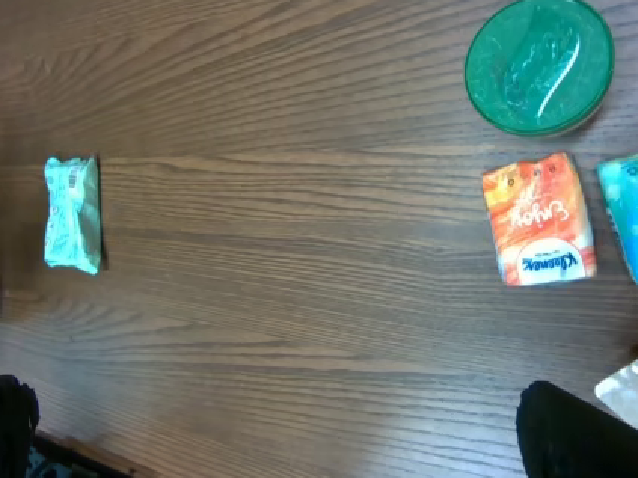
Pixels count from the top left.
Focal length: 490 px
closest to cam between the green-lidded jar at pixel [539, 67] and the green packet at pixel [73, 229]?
That's the green-lidded jar.
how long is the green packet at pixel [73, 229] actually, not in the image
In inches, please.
4.6 inches or so.
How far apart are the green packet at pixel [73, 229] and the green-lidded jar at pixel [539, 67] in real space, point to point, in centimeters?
Straight line: 46.8 centimeters.
